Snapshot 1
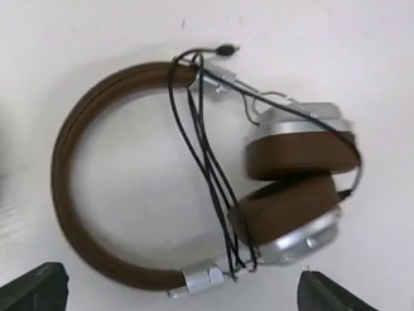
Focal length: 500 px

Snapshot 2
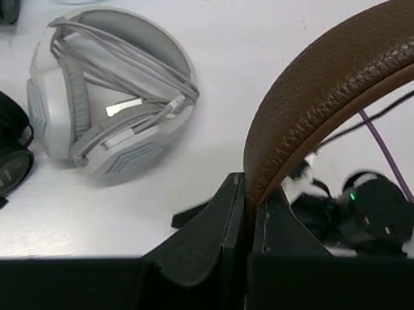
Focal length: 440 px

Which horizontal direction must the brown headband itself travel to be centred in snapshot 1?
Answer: Right
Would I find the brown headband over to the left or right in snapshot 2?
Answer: Right
